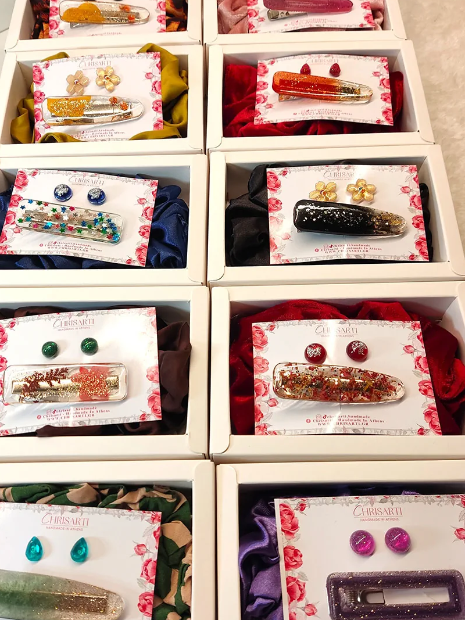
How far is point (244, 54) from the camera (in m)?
0.346
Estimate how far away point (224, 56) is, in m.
0.346
